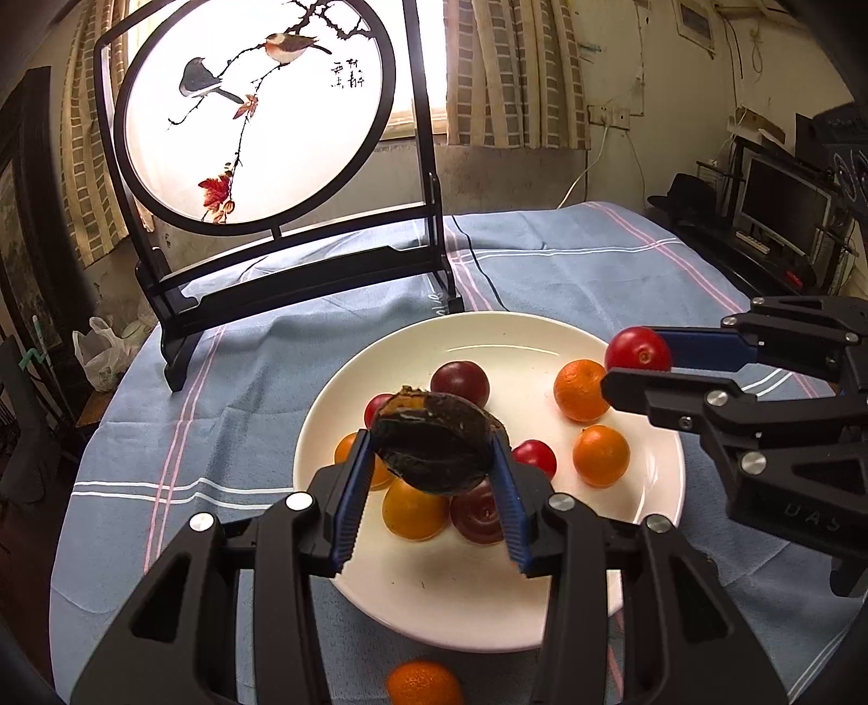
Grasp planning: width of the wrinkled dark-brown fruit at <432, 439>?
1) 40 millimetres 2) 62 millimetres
1

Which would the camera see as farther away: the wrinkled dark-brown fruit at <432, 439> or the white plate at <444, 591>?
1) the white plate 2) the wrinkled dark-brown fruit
1

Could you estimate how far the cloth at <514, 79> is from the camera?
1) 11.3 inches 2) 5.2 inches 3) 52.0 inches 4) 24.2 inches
4

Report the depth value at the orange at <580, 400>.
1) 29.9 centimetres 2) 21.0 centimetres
2

